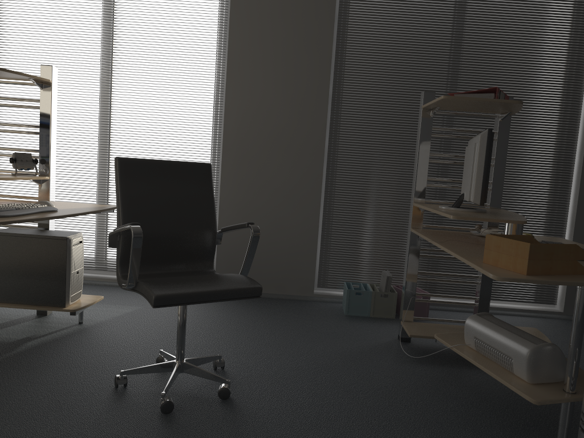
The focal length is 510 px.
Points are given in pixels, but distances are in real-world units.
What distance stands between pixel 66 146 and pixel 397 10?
2.81 metres

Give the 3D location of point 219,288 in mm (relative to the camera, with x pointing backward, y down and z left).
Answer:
(-2096, 290, 299)

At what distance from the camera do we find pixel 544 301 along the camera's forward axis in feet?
13.5

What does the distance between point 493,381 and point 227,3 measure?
3.27 metres

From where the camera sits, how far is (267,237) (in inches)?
158

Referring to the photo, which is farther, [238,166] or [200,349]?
[238,166]

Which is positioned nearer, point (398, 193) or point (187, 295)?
point (187, 295)

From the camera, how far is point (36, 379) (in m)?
2.34

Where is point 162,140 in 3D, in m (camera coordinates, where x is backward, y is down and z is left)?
(-4.14, -0.65, 1.06)

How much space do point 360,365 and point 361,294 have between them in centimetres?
113

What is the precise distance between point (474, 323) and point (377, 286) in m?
1.83

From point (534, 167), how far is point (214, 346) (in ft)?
9.32

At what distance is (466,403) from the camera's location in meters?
2.40

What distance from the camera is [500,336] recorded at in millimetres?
2126

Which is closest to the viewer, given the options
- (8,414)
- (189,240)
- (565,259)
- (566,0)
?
(565,259)

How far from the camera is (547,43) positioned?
390cm

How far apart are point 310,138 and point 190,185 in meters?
1.60

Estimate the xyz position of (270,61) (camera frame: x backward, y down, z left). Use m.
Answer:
(-3.88, -1.21, 0.16)

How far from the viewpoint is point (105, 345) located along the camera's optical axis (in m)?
2.81

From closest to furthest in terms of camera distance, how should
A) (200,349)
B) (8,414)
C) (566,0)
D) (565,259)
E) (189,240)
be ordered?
(565,259) < (8,414) < (189,240) < (200,349) < (566,0)

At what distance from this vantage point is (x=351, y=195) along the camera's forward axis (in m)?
4.05

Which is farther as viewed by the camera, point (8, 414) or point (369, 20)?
point (369, 20)

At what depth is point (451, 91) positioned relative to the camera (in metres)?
3.95
